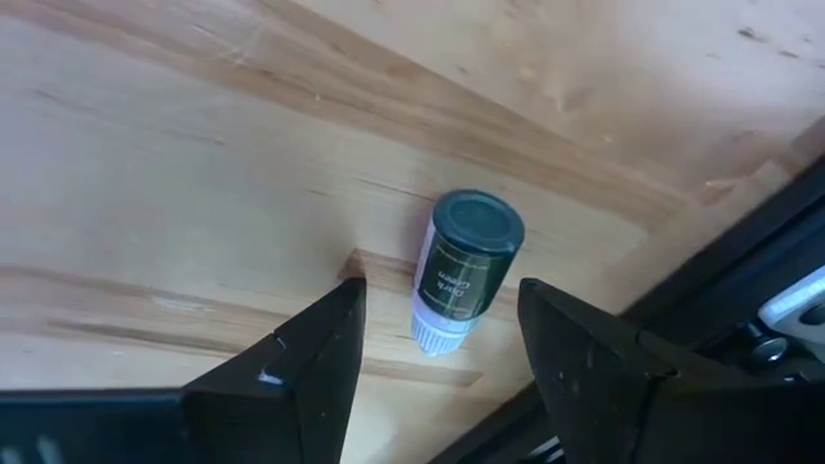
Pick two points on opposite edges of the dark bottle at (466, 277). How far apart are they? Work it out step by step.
Real size ≈ 1.8 cm
Opposite edges: (419, 254), (497, 293)
Apparent size = √((497 - 419)² + (293 - 254)²) = 87 px
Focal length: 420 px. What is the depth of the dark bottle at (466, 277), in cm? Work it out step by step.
Depth = focal length × real size / apparent size = 420 × 1.8 / 87 = 8.7 cm
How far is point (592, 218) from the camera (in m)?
0.101
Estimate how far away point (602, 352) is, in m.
0.070
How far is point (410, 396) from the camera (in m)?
0.149
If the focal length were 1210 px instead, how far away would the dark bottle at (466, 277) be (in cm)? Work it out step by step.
Depth = focal length × real size / apparent size = 1210 × 1.8 / 87 = 25.0 cm
